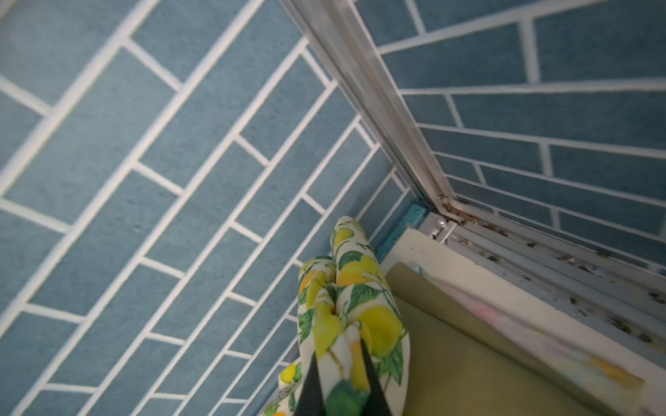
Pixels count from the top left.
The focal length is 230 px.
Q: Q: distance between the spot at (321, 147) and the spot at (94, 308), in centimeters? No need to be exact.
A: That's roughly 24 centimeters.
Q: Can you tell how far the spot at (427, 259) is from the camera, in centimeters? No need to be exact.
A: Roughly 27 centimeters.
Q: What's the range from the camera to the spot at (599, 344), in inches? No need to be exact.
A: The depth is 6 inches.
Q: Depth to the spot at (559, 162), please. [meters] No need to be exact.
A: The camera is 0.17 meters from the spot at (559, 162).
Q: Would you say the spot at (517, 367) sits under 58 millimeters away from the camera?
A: no
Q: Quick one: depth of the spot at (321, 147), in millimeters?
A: 244 millimeters.
